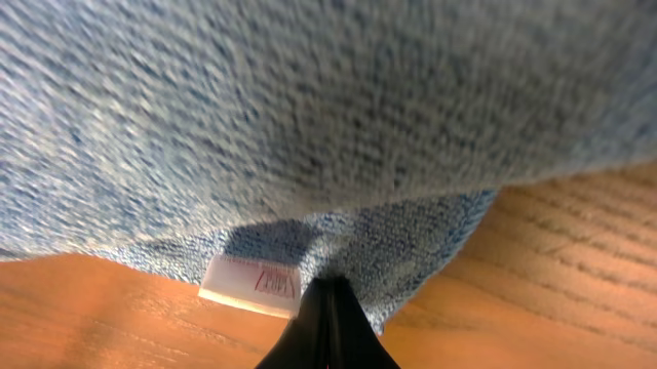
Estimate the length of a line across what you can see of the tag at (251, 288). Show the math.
True size: about 1.3 cm
Edges: (247, 308), (257, 260)
Size in pixels = sqrt((257 - 247)^2 + (308 - 260)^2) = 49 px
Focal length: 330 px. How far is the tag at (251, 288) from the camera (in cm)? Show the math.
Distance from the camera = focal length * true size / size in pixels = 330 * 1.3 / 49 = 8.8 cm
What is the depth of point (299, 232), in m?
0.084
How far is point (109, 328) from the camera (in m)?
0.140
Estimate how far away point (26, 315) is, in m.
0.143
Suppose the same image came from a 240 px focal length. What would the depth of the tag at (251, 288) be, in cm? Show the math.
Distance from the camera = focal length * true size / size in pixels = 240 * 1.3 / 49 = 6.4 cm
